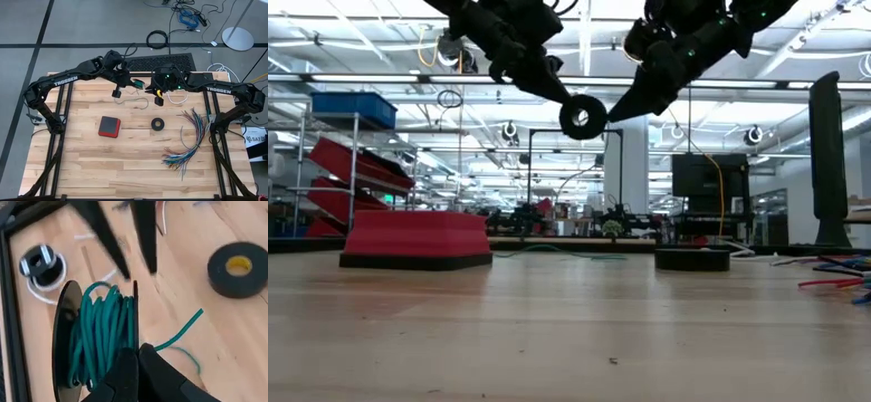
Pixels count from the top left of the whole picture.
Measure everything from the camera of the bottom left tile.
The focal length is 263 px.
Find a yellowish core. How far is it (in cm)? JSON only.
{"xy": [241, 269], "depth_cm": 33.5}
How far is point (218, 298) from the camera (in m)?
0.346
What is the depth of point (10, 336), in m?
0.416
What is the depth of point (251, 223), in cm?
37.4
